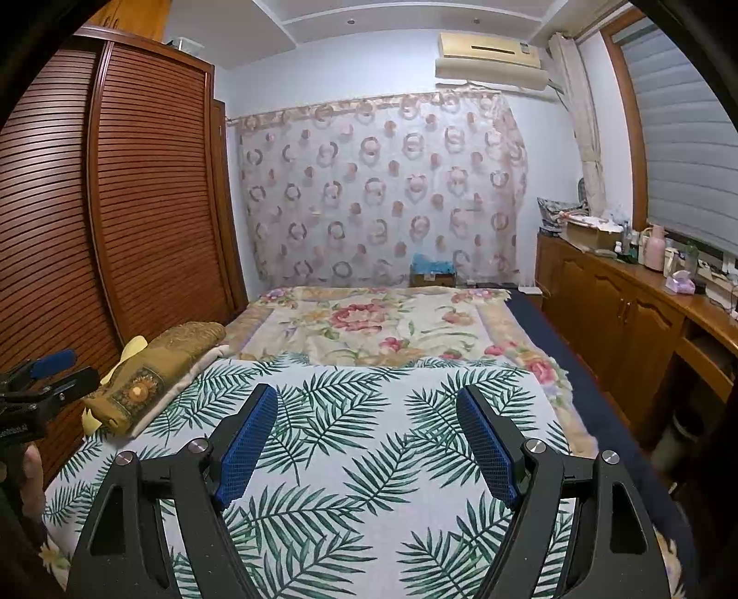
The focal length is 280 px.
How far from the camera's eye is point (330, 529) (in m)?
0.196

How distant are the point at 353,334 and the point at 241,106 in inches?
87.16

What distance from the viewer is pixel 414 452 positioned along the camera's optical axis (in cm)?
27.1

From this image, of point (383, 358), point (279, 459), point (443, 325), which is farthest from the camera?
point (443, 325)

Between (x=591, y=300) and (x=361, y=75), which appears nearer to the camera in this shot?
(x=591, y=300)

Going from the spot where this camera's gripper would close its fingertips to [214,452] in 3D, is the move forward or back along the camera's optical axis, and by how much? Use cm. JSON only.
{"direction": "back", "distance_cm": 5.9}

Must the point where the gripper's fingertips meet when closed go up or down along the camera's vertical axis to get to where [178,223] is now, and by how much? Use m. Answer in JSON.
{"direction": "up", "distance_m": 0.429}

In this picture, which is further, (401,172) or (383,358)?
(401,172)

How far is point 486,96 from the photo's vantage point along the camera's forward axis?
4.968 ft

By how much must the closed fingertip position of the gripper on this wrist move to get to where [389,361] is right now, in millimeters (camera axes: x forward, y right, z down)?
(751, 63, 107)

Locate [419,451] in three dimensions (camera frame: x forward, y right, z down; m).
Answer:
(0.270, 0.053, 0.143)

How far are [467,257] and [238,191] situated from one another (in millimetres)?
1920

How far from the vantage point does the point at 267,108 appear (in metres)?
1.759

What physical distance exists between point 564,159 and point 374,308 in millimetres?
1957

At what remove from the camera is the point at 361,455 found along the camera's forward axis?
272 mm

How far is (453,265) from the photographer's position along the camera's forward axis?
6.721 ft

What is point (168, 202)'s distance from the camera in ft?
2.944

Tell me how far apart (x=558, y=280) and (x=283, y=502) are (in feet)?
6.678

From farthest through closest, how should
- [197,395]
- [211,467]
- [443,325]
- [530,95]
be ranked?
[530,95] > [443,325] > [197,395] > [211,467]

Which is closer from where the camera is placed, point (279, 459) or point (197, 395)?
point (279, 459)

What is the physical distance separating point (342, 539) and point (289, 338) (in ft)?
3.005

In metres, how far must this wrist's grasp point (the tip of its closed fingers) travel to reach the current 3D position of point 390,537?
0.160

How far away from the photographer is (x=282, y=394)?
361 mm

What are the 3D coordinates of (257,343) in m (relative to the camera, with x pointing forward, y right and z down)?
(1.014, -0.418, 0.106)

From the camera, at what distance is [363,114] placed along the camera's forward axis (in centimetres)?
172.7

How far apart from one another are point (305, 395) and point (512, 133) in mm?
2237

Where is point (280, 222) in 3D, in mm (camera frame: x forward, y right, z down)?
(2119, -703, -736)
